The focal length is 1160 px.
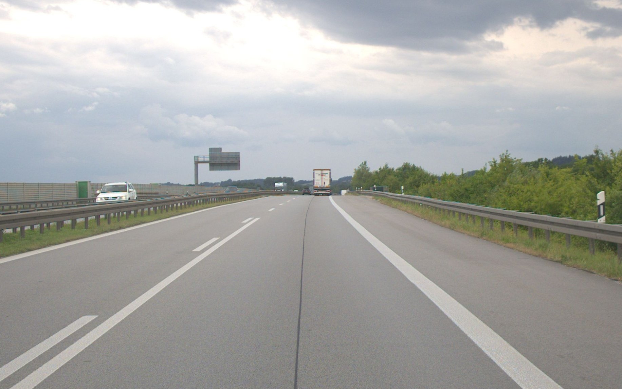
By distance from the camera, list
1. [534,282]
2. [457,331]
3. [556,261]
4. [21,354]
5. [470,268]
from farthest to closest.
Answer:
[556,261] → [470,268] → [534,282] → [457,331] → [21,354]

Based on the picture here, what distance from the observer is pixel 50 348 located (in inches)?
413

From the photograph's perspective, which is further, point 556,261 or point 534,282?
point 556,261

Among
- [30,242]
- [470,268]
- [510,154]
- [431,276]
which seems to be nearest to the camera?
[431,276]

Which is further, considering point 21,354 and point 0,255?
point 0,255

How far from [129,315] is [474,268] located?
8.71 m

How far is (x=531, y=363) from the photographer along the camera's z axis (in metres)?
9.84

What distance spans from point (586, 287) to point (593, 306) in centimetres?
266

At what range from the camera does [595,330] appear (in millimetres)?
12002

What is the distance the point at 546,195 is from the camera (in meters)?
43.3

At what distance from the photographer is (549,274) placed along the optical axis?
1907 centimetres

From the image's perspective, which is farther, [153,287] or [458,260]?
[458,260]

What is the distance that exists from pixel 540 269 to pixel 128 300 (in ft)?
27.0

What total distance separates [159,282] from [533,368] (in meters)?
8.42

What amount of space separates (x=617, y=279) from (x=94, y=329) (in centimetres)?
918

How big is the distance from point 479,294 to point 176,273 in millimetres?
5283

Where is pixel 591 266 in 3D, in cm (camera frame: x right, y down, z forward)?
(479, 122, 1989)

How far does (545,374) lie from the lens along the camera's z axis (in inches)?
366

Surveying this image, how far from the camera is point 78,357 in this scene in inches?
389

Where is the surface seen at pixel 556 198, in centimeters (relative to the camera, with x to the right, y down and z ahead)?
(873, 16, 4142)

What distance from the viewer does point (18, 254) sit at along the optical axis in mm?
23032

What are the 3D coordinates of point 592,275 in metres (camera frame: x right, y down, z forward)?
(4.53, 1.29, 18.73)

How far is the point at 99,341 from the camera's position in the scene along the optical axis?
10.9 m
